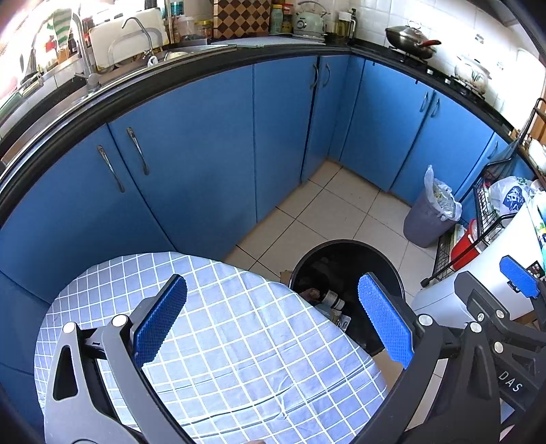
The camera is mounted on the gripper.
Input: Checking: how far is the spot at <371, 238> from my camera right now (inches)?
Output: 40.1 inches
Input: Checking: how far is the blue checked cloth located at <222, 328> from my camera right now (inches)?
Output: 8.5 inches
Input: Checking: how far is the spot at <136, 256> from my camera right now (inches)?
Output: 10.2 inches
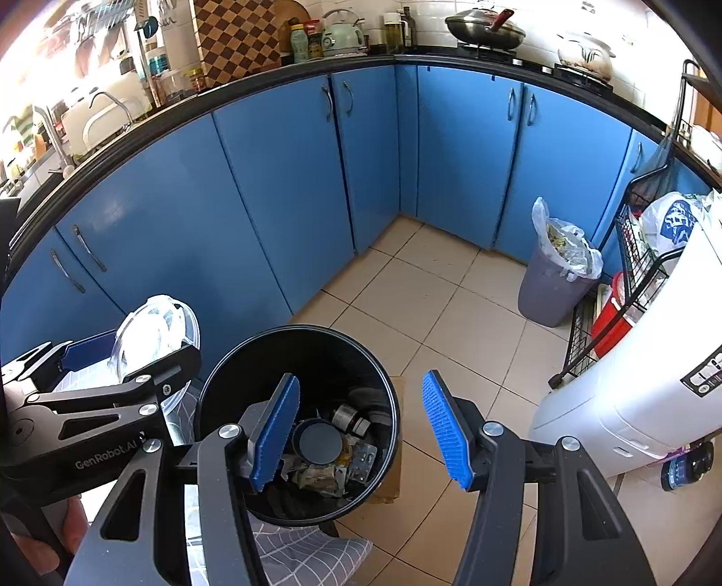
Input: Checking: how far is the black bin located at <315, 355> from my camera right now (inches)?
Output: 13.8 inches
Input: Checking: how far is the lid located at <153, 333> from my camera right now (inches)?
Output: 5.4 inches
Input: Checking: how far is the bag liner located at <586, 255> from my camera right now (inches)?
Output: 25.0 inches
